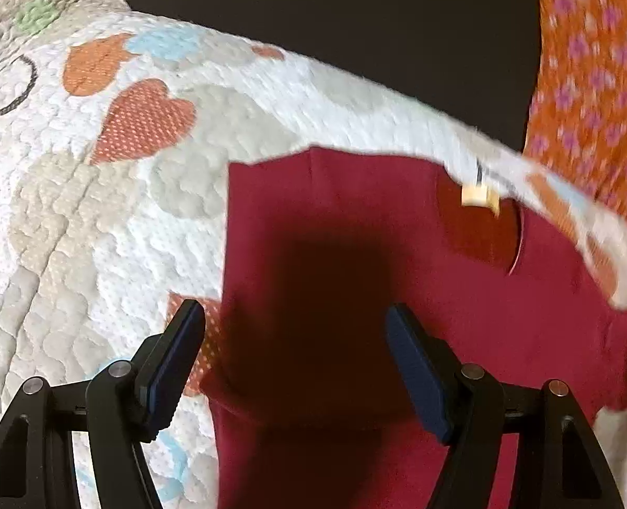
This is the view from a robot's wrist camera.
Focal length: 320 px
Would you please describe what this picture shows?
A dark red garment with a pale label at its neckline lies partly folded on a white quilt with heart and leaf-like shapes, with a black gripper reaching over it.
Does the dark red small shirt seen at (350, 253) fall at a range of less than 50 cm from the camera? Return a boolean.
True
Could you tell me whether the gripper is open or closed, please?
The gripper is open.
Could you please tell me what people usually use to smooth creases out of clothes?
An iron
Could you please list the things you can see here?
I can see a dark red garment, a patterned quilt, some orange floral fabric, a dark surface and two black gripper fingers.
